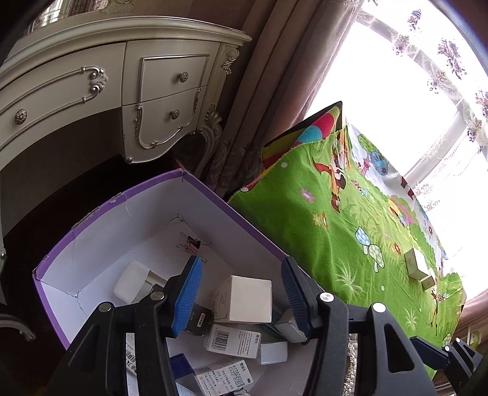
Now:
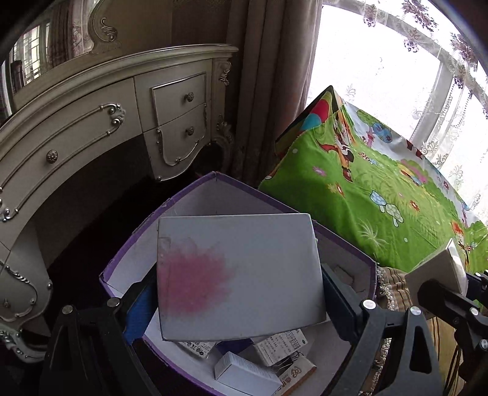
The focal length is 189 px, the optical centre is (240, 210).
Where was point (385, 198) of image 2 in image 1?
[370, 237]
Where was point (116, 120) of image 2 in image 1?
[95, 87]
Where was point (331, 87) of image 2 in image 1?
[340, 103]
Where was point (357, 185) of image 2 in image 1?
[343, 217]
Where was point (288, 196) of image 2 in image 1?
[263, 218]
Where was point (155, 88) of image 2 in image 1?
[146, 59]
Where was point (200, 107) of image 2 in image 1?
[193, 91]
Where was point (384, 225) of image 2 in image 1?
[363, 269]
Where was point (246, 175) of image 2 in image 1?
[226, 173]
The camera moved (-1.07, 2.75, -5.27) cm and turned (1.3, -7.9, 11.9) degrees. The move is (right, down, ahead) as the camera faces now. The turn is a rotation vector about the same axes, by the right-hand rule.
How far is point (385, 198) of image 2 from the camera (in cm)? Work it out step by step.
Match in image 1: (370, 237)
Lens distortion: too large to triangulate
Depth by eye ≈ 32.1 cm
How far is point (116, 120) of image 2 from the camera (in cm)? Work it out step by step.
Match in image 1: (95, 87)
Lens distortion: too large to triangulate
Depth by eye ≈ 30.8 cm
